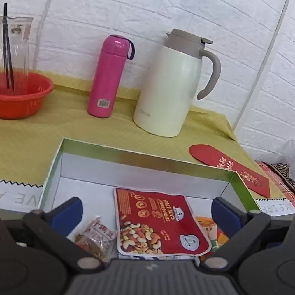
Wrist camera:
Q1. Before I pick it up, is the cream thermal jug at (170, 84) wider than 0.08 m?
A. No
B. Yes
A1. B

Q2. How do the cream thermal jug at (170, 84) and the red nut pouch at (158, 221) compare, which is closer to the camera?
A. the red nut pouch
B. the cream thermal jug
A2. A

